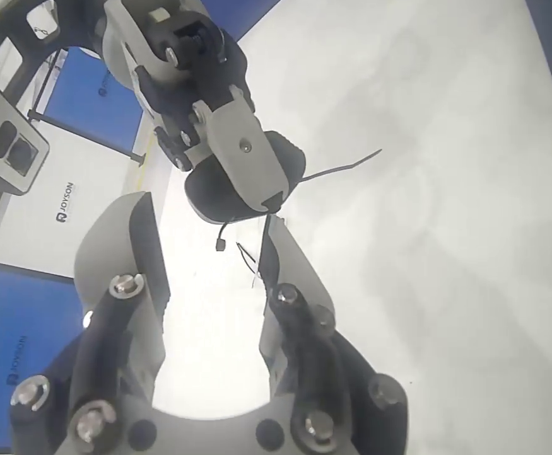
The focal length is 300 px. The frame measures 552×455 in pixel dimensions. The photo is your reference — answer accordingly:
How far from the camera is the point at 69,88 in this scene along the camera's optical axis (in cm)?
271.2

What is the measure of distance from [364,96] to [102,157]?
327.8 centimetres

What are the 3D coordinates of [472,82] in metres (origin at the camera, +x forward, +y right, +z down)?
(0.259, 0.153, -0.113)

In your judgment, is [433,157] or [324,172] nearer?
[433,157]

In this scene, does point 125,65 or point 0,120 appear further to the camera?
point 125,65

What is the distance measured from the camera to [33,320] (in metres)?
2.26

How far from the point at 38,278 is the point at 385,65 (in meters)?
3.05

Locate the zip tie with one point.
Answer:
(339,167)

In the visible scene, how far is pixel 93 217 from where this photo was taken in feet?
9.19

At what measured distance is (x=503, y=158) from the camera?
0.23m

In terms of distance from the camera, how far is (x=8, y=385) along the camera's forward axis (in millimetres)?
2062

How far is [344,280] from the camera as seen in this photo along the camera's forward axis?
28.7 centimetres

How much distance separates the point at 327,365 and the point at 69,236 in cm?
321.5

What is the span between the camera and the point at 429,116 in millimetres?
277

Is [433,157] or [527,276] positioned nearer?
[527,276]

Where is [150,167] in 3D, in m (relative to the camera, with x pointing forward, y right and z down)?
(2.972, -1.294, -0.626)

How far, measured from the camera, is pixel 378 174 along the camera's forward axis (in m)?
0.29

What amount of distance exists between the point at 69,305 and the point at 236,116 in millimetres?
3148
